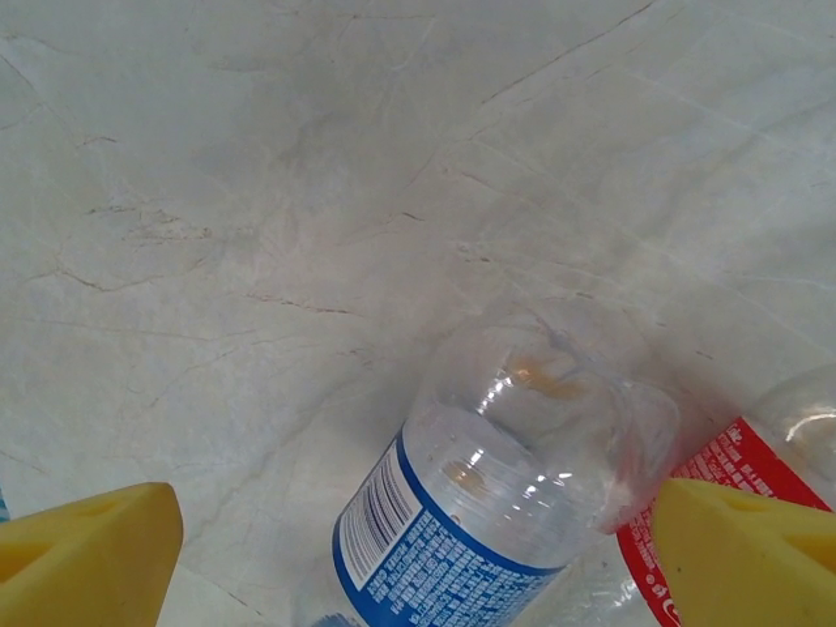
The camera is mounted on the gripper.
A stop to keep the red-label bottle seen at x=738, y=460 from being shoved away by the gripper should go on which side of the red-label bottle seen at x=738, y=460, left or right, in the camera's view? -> right
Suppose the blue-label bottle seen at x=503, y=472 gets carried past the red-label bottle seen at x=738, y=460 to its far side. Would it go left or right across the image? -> right
